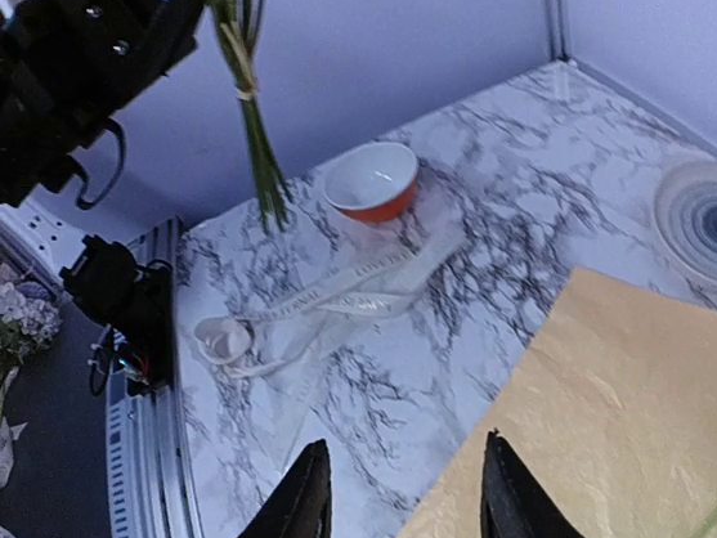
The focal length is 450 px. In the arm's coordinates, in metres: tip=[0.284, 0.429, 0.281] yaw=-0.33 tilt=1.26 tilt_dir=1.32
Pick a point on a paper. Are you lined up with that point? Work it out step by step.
Paper: pixel (636, 402)
Going straight down, the gripper lands: below the image
Gap right in the image ≈ 0.138 m
Gap up in the image ≈ 0.099 m
Image right, in the arm's axes = (cos(yaw), sin(yaw)) = (cos(-0.33), sin(-0.33)) = (0.946, -0.324)
Image up, in the arm's axes = (-sin(yaw), cos(yaw)) = (0.324, 0.946)
Move = gap right * image right + gap up * image up = 0.138 * (0.946, -0.324) + 0.099 * (0.324, 0.946) = (0.163, 0.049) m
New position = tip + move = (0.284, 0.429) + (0.163, 0.049) = (0.447, 0.478) m
Length of the move = sqrt(0.163^2 + 0.049^2) = 0.170 m
Lined up (within 0.02 m)? 0.170 >= 0.02, so no
